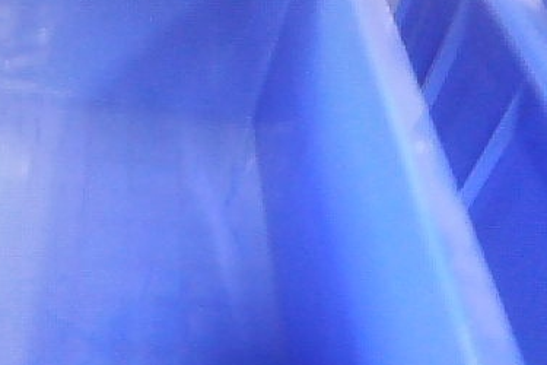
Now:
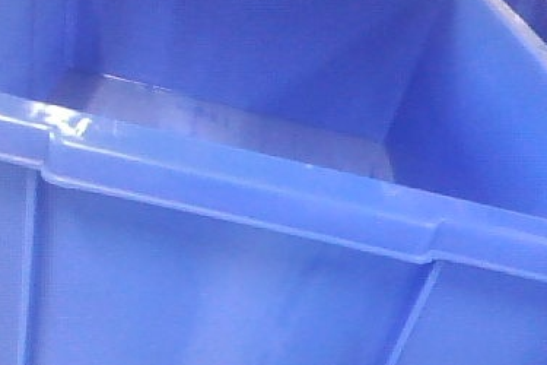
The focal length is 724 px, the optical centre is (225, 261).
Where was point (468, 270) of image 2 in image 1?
out of view
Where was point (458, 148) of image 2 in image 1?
[327, 212]
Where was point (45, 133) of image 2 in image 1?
out of view
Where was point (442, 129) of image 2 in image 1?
[310, 163]
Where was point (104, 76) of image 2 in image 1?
out of view
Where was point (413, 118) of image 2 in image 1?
[280, 113]
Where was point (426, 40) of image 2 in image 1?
out of view
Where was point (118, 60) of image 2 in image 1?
out of view
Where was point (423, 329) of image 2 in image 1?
out of view
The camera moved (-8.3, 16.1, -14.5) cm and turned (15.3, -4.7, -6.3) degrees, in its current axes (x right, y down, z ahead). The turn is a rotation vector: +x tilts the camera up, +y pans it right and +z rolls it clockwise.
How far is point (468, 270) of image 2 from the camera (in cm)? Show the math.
Match in image 1: out of view, so can't triangulate
Estimated depth ~ 25.2 cm
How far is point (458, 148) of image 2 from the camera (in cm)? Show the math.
Match in image 1: (327, 212)
Lens distortion: small
Without the rotation = (327, 212) rotated by (-15.3, 4.7, 6.3) degrees = (385, 423)
Disparity in y = 423 - 148 = 275 px
Pixels from centre = 423 - 261 = 162 px
Depth = (focal length * move down - pixels from centre * move ahead) / disparity = (724 * 16.1 - 162 * (-14.5)) / 275 = (11656.4 - (-2349)) / 275 = 14005.4 / 275 = 50.9 cm
